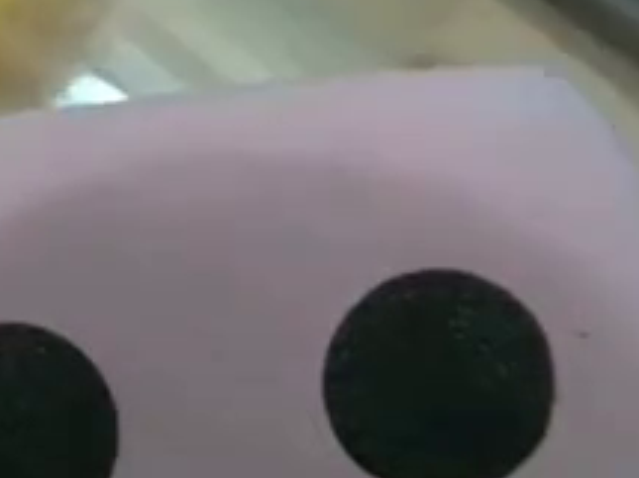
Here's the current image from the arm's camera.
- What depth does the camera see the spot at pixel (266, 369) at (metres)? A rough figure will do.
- 0.07 m
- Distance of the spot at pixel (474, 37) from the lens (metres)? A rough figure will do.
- 0.24 m
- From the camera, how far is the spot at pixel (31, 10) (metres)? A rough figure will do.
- 0.22 m
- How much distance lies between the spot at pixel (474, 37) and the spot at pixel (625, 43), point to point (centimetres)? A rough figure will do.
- 3 cm
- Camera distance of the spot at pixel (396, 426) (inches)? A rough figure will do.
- 3 in
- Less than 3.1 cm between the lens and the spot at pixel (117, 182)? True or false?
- false
